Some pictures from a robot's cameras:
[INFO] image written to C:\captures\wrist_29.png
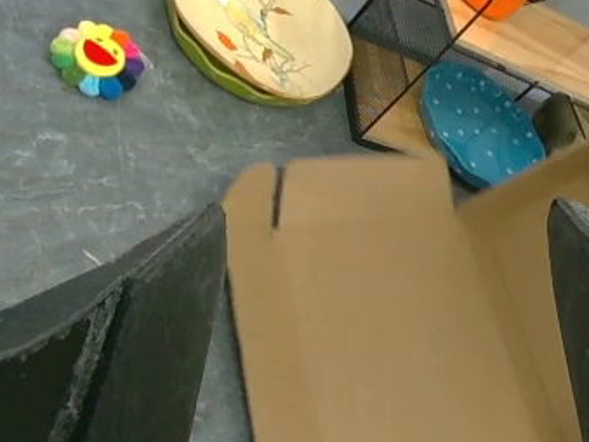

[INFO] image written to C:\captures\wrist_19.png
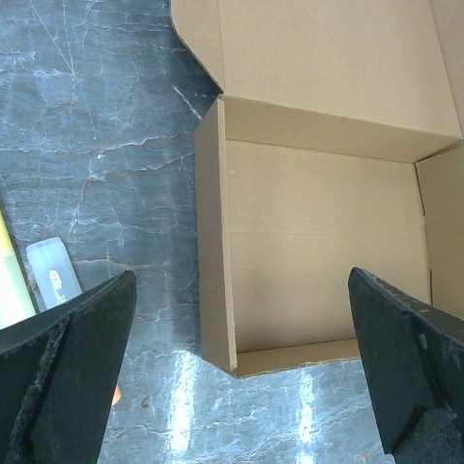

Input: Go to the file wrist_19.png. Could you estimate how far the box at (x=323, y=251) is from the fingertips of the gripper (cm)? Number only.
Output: 21.4
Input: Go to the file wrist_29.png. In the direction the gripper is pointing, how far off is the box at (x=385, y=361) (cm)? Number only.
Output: 12.6
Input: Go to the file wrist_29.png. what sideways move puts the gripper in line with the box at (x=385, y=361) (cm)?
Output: left: 0.5
